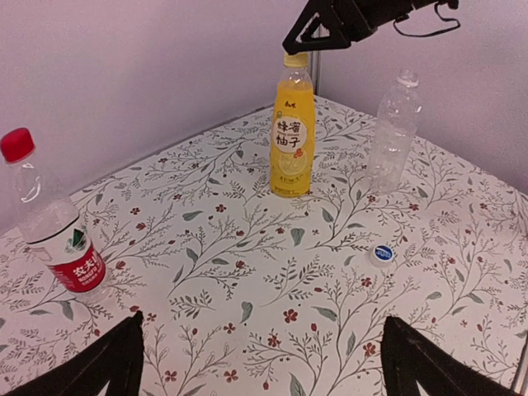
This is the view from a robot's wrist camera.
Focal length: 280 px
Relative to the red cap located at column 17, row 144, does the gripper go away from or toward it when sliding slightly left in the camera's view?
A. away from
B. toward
B
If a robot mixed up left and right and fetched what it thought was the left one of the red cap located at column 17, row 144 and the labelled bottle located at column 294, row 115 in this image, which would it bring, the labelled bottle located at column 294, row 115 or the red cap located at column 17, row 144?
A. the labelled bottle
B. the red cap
A
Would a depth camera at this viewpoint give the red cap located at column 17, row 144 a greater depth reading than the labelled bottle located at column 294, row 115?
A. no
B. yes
A
